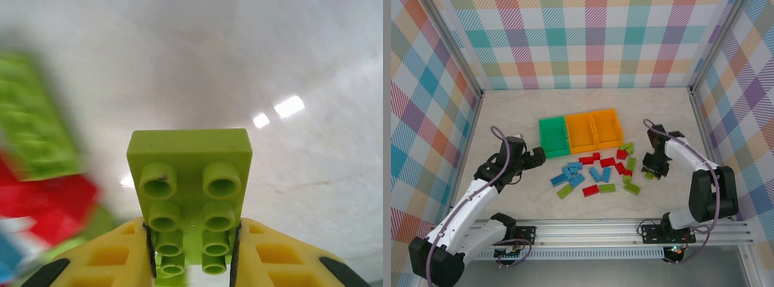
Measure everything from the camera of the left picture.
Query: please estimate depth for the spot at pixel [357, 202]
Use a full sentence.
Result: The spot at pixel [357, 202] lies at roughly 148 millimetres from the camera.
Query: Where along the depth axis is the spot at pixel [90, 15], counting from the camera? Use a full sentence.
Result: Seen from the camera, the spot at pixel [90, 15] lies at a depth of 102 millimetres.
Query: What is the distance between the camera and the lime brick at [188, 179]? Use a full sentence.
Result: The camera sees the lime brick at [188, 179] at a depth of 70 millimetres.
